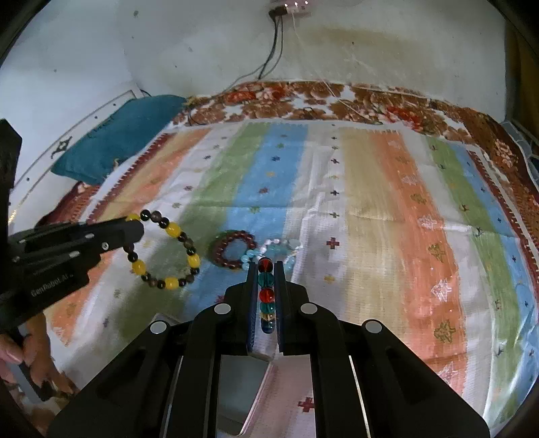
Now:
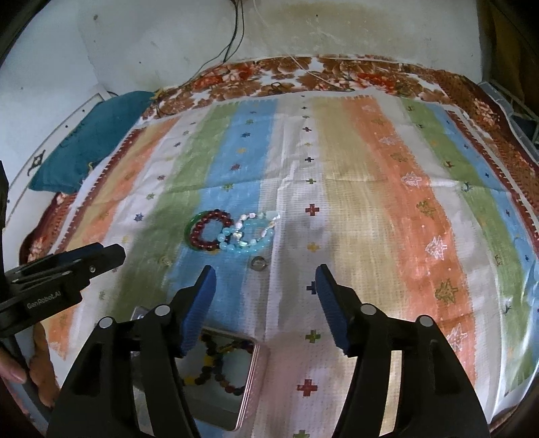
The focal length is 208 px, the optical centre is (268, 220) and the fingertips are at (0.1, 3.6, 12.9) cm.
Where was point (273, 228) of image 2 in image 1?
[295, 256]
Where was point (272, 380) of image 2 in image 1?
[276, 396]
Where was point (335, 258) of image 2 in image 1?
[348, 291]
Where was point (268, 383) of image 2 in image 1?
[272, 397]
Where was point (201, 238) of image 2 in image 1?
[225, 255]
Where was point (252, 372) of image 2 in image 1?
[263, 386]
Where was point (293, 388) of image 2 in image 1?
[294, 404]
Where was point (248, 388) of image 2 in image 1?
[257, 400]
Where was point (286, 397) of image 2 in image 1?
[286, 411]
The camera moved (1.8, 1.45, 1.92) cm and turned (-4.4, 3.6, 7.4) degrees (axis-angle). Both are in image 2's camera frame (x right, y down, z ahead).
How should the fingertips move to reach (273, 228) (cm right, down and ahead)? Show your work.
In image 1: (295, 256)
Lens distortion: small
Without the rotation = (295, 256) rotated by (4.4, -3.6, -7.4) degrees = (285, 237)
Disparity in x = 285 - 273 = 12 px
Pixels from centre = 285 - 268 = 17 px
Depth = (focal length × move right - pixels from centre × move ahead) / disparity = (208 × 1.8 - 17 × 1.92) / 12 = (374.4 - 32.64) / 12 = 341.76 / 12 = 28.5 cm
Right of the camera = (x - centre x) × depth / focal length = (273 - 268) × 28.5 / 208 = 0.7 cm
Down from the camera = (y - centre y) × depth / focal length = (228 - 220) × 28.5 / 208 = 1.1 cm
Offset = (right, down, depth) - fingertips = (0.7, 1.1, 28.5) - (0.1, 3.6, 12.9) = (0.6, -2.5, 15.6) cm
Is that point where the fingertips would close? no
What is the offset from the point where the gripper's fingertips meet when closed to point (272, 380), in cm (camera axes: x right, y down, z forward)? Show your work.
In image 1: (276, 396)
Lens distortion: too large to triangulate
Estimated depth ≈ 16.8 cm
Right of the camera ≈ 0.4 cm
Down from the camera ≈ 16.6 cm
Offset = (right, down, depth) - fingertips = (0.4, 16.6, 16.8) - (0.1, 3.6, 12.9) = (0.3, 13.0, 3.9) cm
Is that point where the fingertips would close? no
